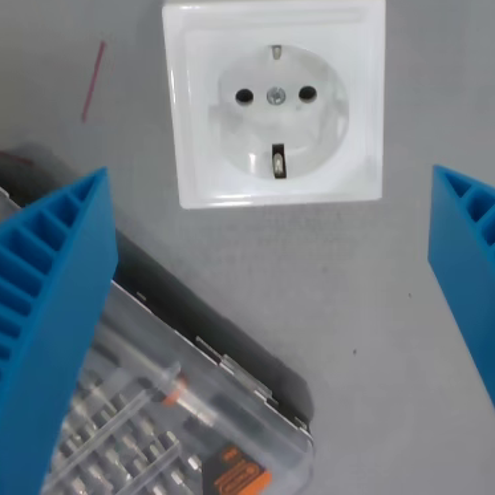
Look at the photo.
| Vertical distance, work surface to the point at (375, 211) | 0.0 centimeters |
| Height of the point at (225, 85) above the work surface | 4.2 centimeters |
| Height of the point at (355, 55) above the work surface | 4.8 centimeters |
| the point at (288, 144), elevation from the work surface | 3.4 centimeters |
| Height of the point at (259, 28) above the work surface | 4.8 centimeters |
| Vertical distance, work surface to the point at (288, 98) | 3.2 centimeters |
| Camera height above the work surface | 26.2 centimeters |
